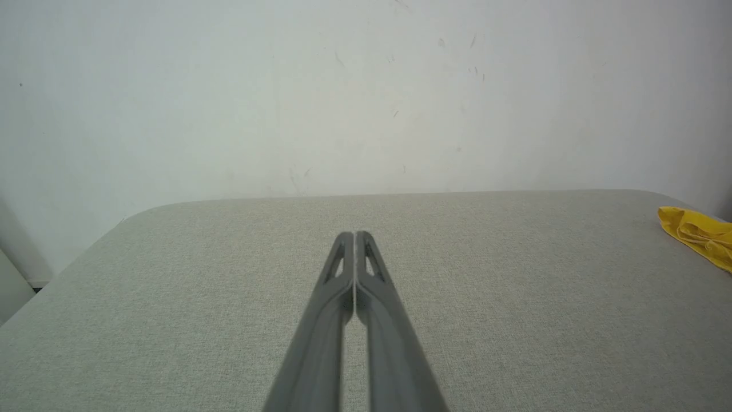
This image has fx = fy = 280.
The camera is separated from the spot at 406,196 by 0.489 m.
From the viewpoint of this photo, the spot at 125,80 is 0.542 m away.
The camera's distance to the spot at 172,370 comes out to 0.227 m.
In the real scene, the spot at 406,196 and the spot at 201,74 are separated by 0.463 m, point to point.
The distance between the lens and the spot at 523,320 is 0.258 m.
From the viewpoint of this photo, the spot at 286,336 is 0.250 m away.
